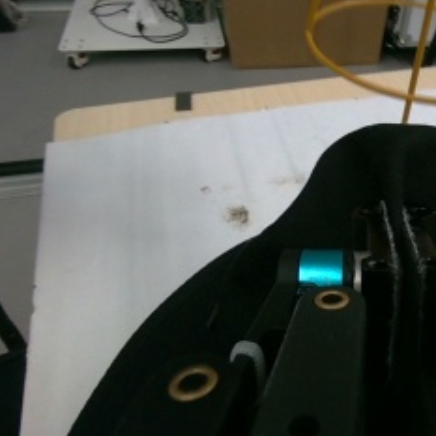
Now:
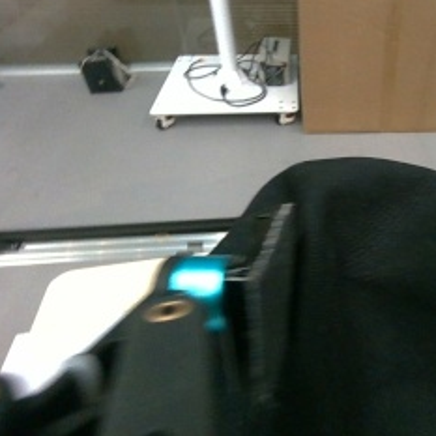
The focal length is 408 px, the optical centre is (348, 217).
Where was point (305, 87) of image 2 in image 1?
[230, 24]
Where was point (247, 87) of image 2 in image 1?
[166, 24]
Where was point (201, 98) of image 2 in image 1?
[115, 34]
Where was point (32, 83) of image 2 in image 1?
out of view
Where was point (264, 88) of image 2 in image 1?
[185, 25]
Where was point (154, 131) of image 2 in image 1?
[66, 71]
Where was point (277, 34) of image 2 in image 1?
out of view
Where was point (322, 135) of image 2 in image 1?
[252, 70]
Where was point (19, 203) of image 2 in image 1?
out of view
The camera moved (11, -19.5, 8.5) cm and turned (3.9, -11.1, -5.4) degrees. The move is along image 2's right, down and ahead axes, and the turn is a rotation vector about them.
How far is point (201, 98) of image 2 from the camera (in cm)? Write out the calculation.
Same point in image 1: (115, 34)
Lens distortion: small
Without the rotation = (115, 34) rotated by (-3.9, 11.1, 5.4) degrees = (230, 64)
Disparity in y = 64 - 98 = -34 px
Pixels from centre = 64 - 217 = -153 px
Depth = (focal length * move down - pixels from centre * move ahead) / disparity = (408 * (-19.5) - (-153) * 8.5) / (-34) = (-7956 - (-1300.5)) / (-34) = -6655.5 / (-34) = 195.8 cm
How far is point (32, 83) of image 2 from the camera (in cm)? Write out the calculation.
Same point in image 1: out of view, so can't triangulate
Depth by eye ~ 218.5 cm
